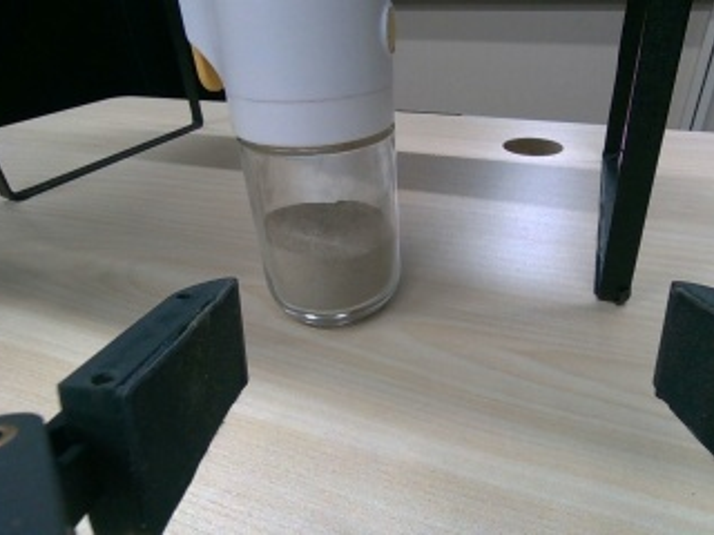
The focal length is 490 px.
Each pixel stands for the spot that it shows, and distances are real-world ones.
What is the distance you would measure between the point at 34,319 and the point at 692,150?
44.1 cm

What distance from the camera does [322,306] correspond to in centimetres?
19.6

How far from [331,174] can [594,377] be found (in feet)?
0.39

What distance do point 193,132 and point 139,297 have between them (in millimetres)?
280

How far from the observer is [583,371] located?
0.561ft

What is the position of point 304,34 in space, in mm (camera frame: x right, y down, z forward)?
(-15, -69, 144)

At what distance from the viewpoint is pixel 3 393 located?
189mm

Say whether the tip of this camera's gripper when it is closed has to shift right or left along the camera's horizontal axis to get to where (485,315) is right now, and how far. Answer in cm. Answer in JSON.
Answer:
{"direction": "right", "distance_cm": 3.5}

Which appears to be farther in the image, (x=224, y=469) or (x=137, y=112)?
(x=137, y=112)

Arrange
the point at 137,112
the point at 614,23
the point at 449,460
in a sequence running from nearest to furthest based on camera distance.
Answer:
the point at 449,460 < the point at 137,112 < the point at 614,23

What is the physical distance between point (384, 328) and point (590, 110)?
1.21 metres

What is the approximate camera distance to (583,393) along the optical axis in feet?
0.53

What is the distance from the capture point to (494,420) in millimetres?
156

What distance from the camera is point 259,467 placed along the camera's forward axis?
0.492ft

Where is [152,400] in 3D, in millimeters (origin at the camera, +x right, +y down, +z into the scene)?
(-27, 17, 66)

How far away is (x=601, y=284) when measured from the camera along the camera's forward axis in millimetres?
200

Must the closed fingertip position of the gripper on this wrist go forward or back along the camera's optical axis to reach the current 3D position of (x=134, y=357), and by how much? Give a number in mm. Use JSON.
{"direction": "back", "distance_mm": 43}

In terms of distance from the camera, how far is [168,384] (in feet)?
0.23

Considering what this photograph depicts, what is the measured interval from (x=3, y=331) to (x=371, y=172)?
0.17 metres

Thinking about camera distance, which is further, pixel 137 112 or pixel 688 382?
pixel 137 112

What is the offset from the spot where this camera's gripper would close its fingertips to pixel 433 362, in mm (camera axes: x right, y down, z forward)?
(10, 29, 71)

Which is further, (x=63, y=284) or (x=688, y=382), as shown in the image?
(x=63, y=284)

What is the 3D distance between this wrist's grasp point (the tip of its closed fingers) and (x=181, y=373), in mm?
59

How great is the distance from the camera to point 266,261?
202mm

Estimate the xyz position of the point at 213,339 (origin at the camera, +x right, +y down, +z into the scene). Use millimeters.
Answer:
(-23, 12, 82)

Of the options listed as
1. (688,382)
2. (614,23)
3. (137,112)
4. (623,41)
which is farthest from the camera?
(614,23)

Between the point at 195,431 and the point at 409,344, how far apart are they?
12.4 cm
